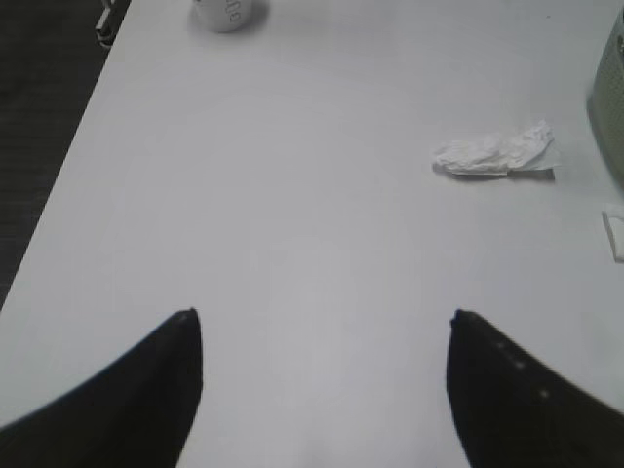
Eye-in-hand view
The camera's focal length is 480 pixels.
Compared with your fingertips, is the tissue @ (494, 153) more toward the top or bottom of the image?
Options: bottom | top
top
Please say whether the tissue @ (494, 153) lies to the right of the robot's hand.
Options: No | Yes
Yes
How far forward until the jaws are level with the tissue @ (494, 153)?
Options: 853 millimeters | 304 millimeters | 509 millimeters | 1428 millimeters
304 millimeters
